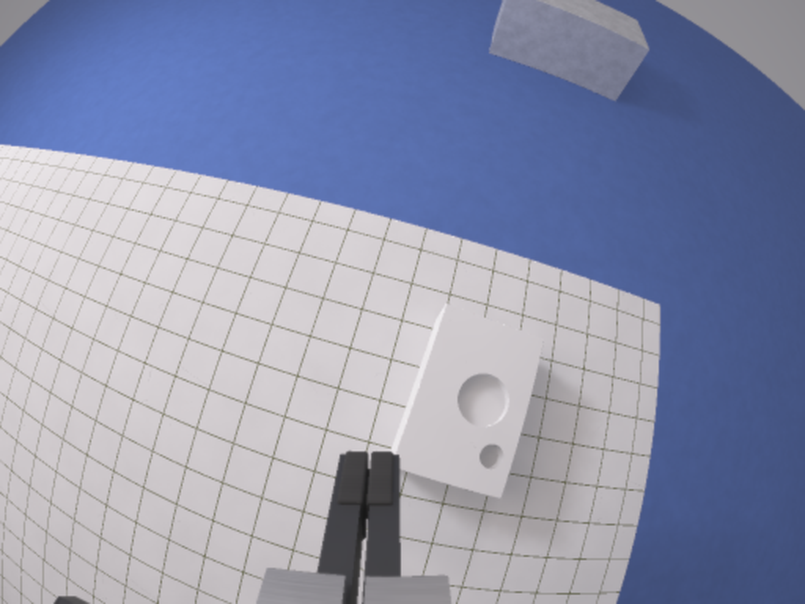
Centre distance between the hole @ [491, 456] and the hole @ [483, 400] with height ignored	0.05 meters
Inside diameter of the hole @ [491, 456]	0.02 meters
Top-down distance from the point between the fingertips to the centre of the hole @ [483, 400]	0.11 meters
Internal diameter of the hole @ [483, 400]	0.05 meters
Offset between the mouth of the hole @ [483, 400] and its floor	0.01 meters
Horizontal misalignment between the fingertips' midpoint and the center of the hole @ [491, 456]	0.11 meters
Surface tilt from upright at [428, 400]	90°
